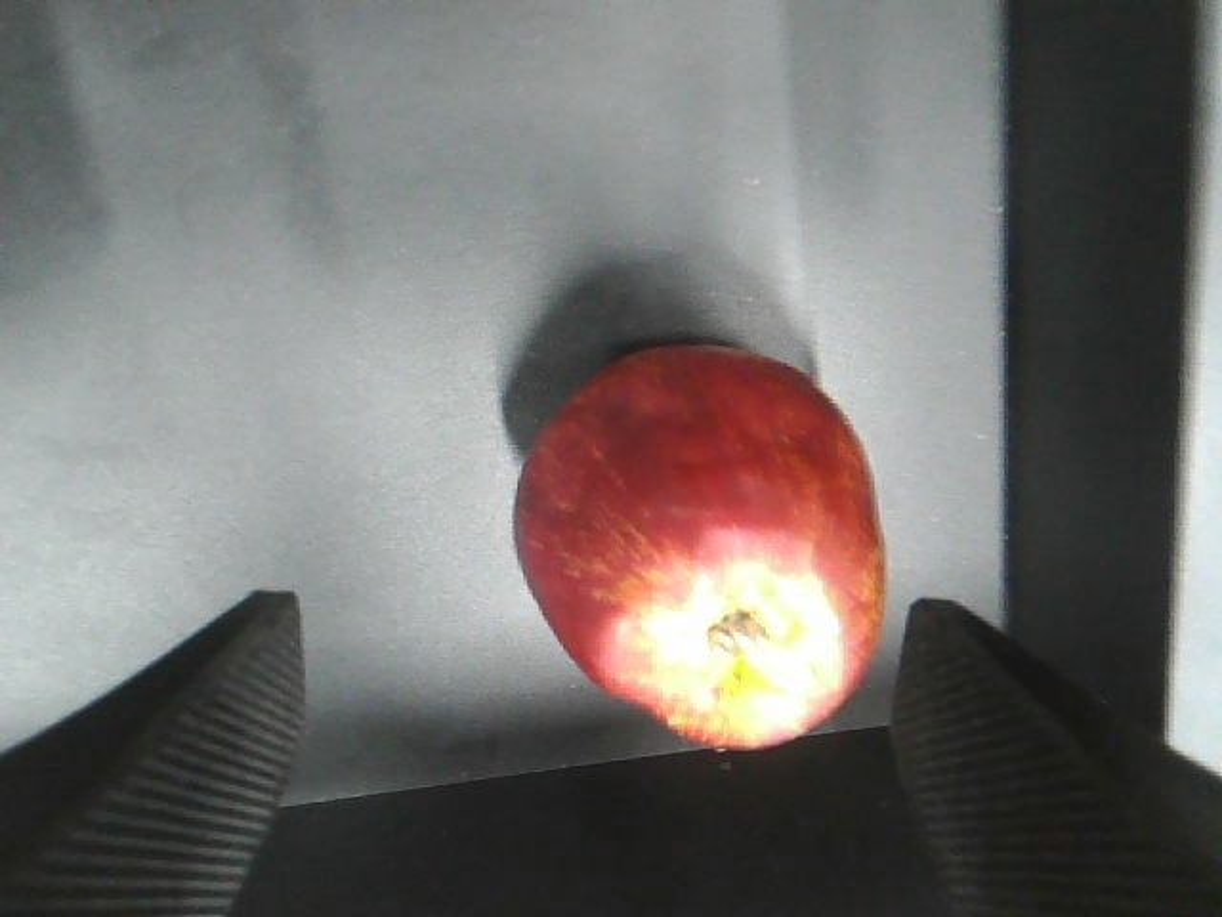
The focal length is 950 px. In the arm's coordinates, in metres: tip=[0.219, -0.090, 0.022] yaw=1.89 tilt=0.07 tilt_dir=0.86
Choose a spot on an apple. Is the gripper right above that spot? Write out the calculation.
Apple: pixel (697, 514)
Going straight down, the gripper lands at: (603, 470)
Gap right in the picture: about 0.016 m
Gap up in the picture: about -0.002 m
Picture right, in the arm's axes = (cos(yaw), sin(yaw)) = (cos(1.89), sin(1.89)) = (-0.314, 0.949)
Picture up, in the arm's axes = (-sin(yaw), cos(yaw)) = (-0.949, -0.314)
Move = gap right * picture right + gap up * picture up = 0.016 * (-0.314, 0.949) + (-0.002) * (-0.949, -0.314) = (-0.003, 0.016) m
Target = tip + move = (0.219, -0.090) + (-0.003, 0.016) = (0.216, -0.074) m
Length of the move = sqrt((-0.003)^2 + 0.016^2) = 0.016 m
Lined up (within 0.02 m)? 0.016 < 0.02, so yes
